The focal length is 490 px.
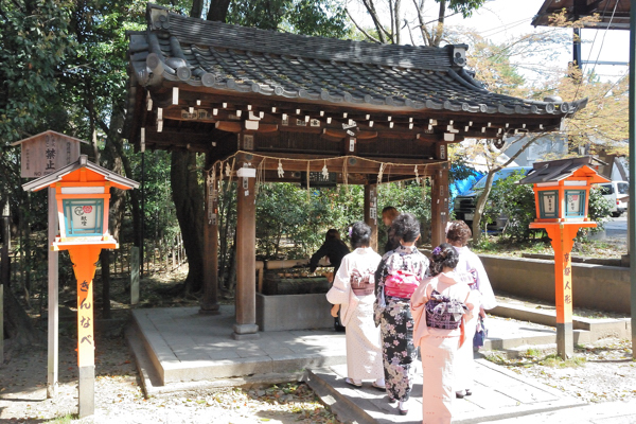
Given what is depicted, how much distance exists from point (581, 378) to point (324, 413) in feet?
10.0

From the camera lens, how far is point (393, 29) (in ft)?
48.3

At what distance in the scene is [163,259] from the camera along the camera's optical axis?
1394 centimetres

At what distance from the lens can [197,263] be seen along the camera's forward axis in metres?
10.7

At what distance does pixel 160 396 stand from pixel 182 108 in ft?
10.4

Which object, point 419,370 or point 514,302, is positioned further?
point 514,302

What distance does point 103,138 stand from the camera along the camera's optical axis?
13.0 m

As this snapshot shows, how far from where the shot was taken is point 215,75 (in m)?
5.29

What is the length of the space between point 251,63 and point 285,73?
1.75 feet

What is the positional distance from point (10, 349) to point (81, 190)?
13.2 ft

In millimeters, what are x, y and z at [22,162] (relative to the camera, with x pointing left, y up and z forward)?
(3278, 547, 5387)

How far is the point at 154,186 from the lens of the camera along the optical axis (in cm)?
1403

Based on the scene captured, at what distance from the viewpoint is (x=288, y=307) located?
23.0ft

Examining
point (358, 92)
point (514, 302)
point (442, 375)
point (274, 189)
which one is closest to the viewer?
point (442, 375)

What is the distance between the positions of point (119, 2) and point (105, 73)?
1627 millimetres

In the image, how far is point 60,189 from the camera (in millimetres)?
4492

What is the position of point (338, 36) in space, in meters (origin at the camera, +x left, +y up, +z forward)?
(-0.54, 4.55, 12.57)

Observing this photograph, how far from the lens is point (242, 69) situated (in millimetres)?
6137

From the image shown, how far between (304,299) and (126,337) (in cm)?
313

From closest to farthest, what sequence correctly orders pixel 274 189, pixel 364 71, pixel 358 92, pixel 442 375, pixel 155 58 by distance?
pixel 442 375, pixel 155 58, pixel 358 92, pixel 364 71, pixel 274 189

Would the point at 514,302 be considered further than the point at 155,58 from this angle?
Yes

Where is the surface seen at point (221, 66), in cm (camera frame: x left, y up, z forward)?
(121, 182, 607)
